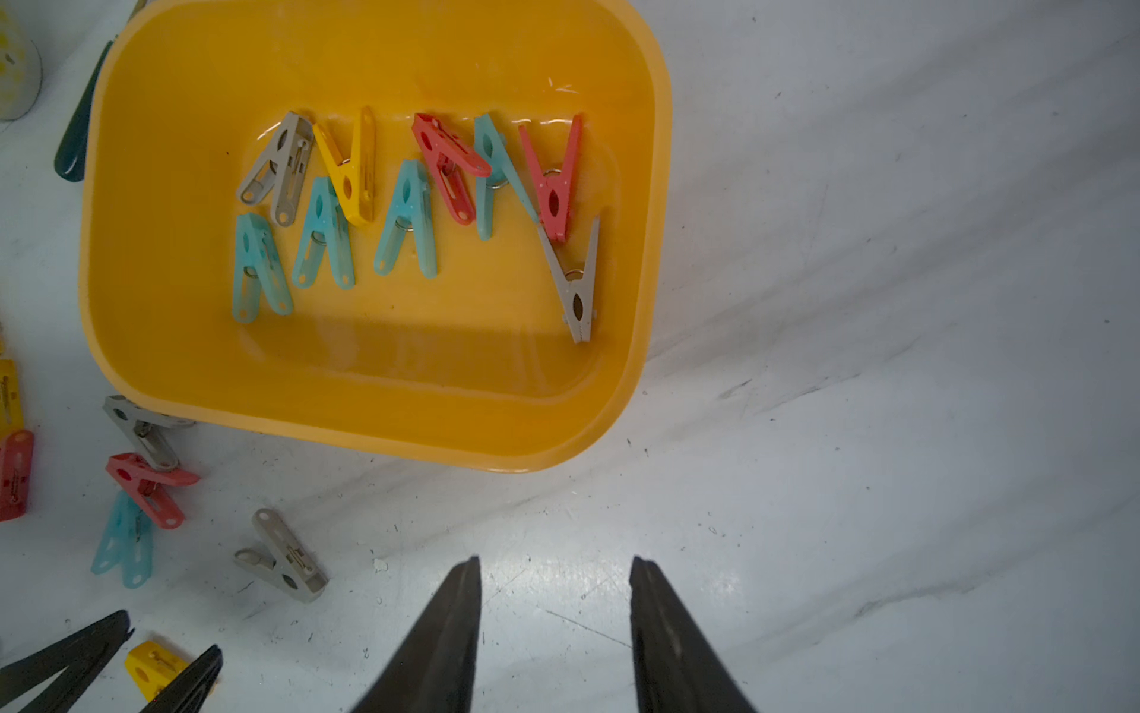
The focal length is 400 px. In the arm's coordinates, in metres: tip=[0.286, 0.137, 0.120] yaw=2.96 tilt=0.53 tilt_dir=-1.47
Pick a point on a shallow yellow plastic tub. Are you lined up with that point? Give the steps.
Shallow yellow plastic tub: pixel (445, 369)
Where the gripper would land: (594, 475)
Offset right in the picture ≈ -0.076 m
Offset up in the picture ≈ 0.048 m
Picture right, in the arm's axes = (cos(yaw), sin(yaw)) = (cos(2.96), sin(2.96)) = (-0.984, 0.181)
Picture up, in the arm's axes = (-sin(yaw), cos(yaw)) = (-0.181, -0.984)
Move = offset right × picture right + offset up × picture up = -0.076 × (-0.984, 0.181) + 0.048 × (-0.181, -0.984) = (0.066, -0.061) m
Goal = tip + move = (0.286, 0.137) + (0.066, -0.061) = (0.352, 0.076) m
Distance to move = √(0.066² + (-0.061)²) = 0.090 m
Lined up (within 0.02 m)? 0.090 ≥ 0.02, so no
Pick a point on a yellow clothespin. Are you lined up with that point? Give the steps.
Yellow clothespin: pixel (152, 664)
Where the gripper would land: (594, 475)
Offset right in the picture ≈ -0.259 m
Offset up in the picture ≈ -0.116 m
Picture right, in the arm's axes = (cos(yaw), sin(yaw)) = (cos(2.96), sin(2.96)) = (-0.984, 0.181)
Picture up, in the arm's axes = (-sin(yaw), cos(yaw)) = (-0.181, -0.984)
Move = offset right × picture right + offset up × picture up = -0.259 × (-0.984, 0.181) + (-0.116) × (-0.181, -0.984) = (0.276, 0.067) m
Goal = tip + move = (0.286, 0.137) + (0.276, 0.067) = (0.562, 0.204) m
Distance to move = √(0.276² + 0.067²) = 0.284 m
Lined up (within 0.02 m)? 0.284 ≥ 0.02, so no
